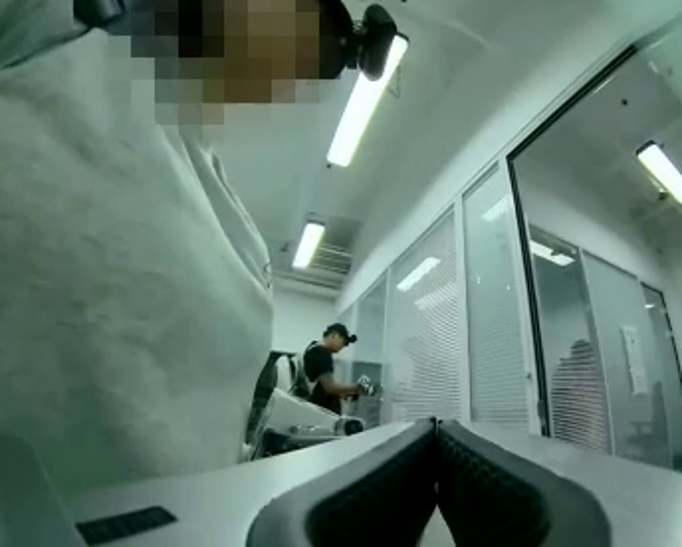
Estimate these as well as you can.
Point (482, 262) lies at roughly 1.35 meters from the camera.
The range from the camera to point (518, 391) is 0.93 meters.
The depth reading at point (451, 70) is 2.06 meters.
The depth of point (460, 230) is 1.60 meters.
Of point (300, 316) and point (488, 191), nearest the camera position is point (488, 191).
